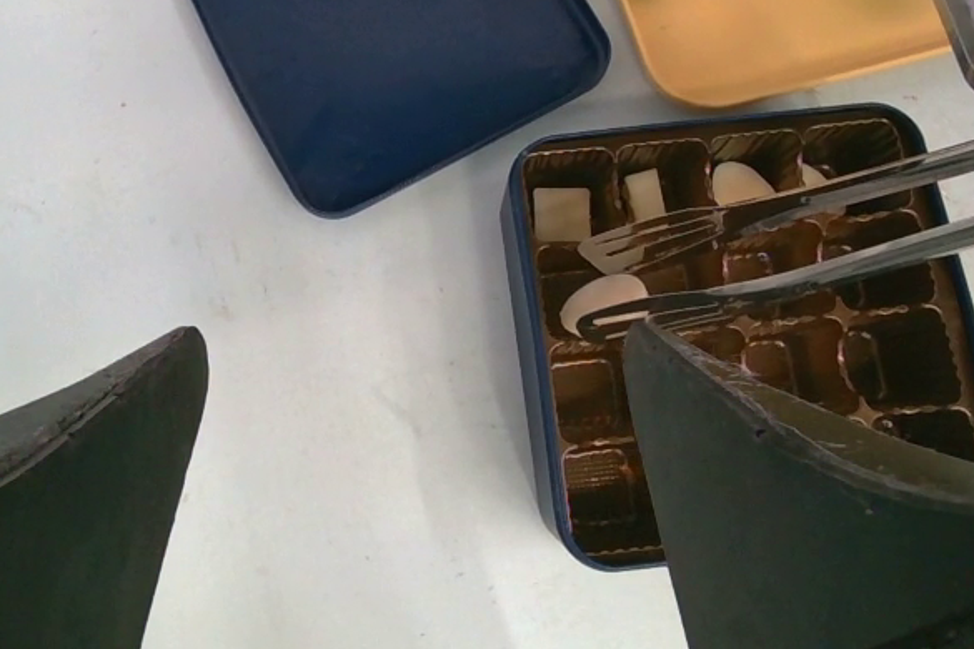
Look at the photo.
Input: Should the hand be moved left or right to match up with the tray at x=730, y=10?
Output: right
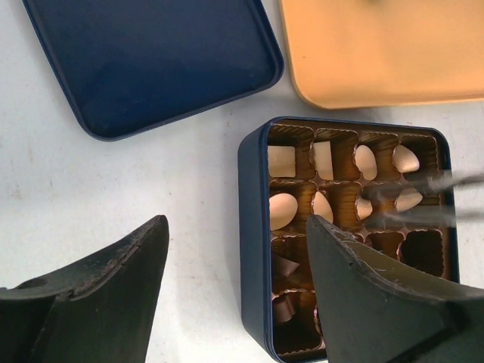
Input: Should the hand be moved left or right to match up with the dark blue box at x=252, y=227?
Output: right
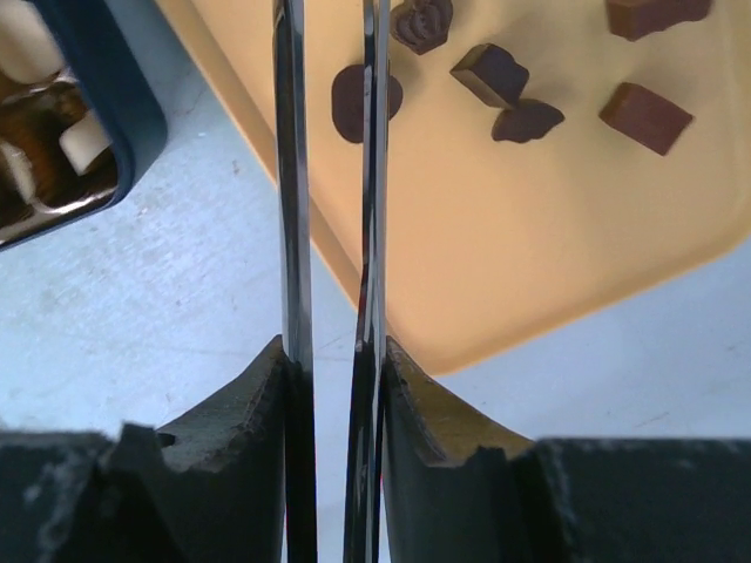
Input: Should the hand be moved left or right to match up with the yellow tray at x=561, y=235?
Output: right
